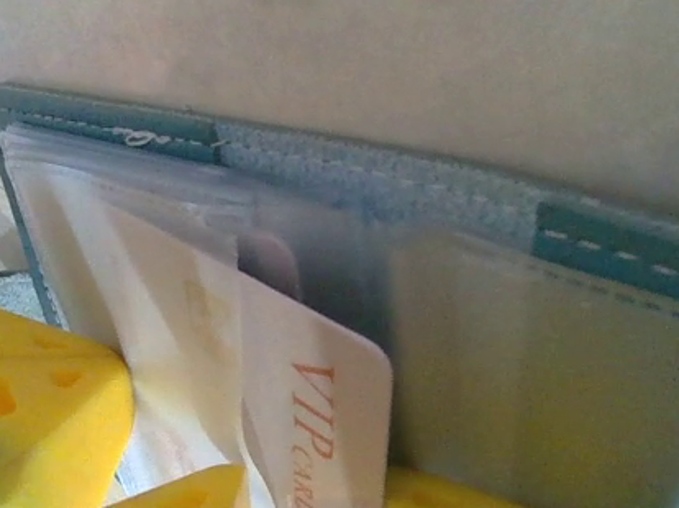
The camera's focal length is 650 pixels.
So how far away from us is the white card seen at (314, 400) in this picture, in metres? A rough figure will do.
Roughly 0.08 metres from the viewpoint.

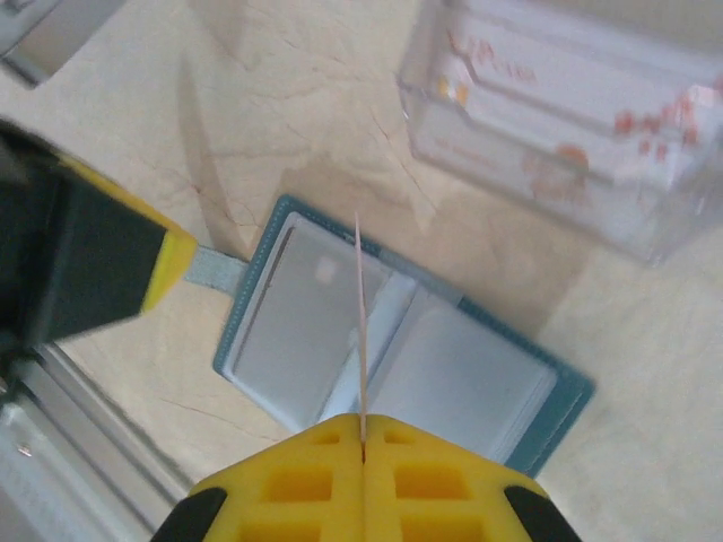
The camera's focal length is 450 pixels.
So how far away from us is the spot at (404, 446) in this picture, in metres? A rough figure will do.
Roughly 0.07 metres from the viewpoint.

